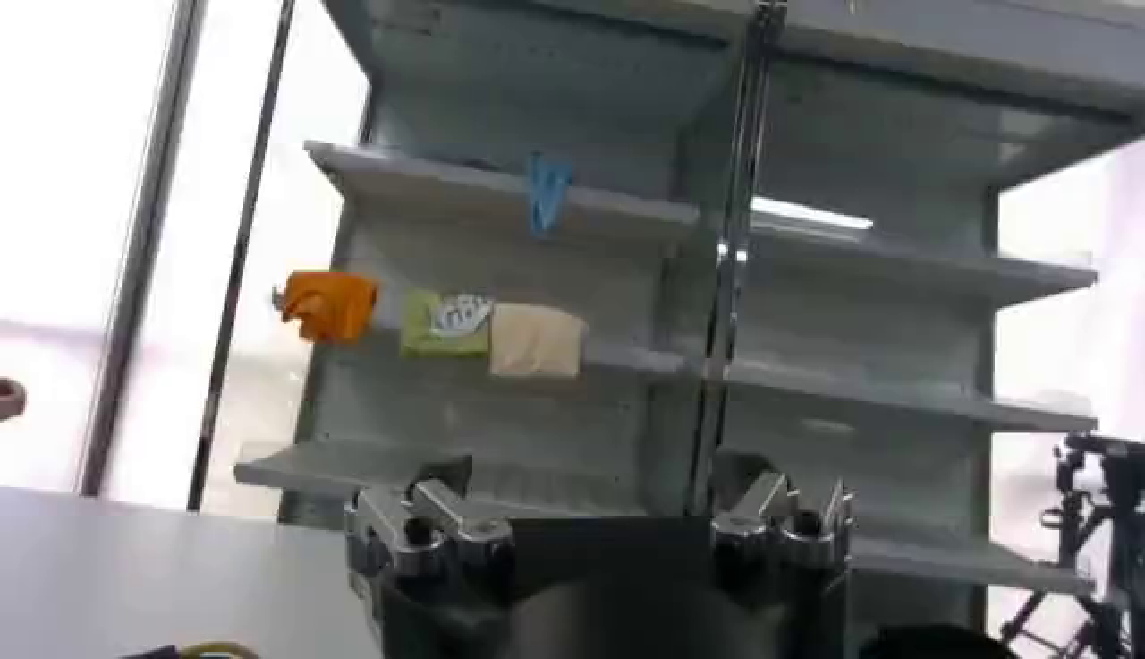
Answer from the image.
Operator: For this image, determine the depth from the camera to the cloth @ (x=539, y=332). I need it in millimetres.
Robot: Roughly 1265mm from the viewpoint.
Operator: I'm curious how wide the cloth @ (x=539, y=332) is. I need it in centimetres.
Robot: Roughly 18.9cm.
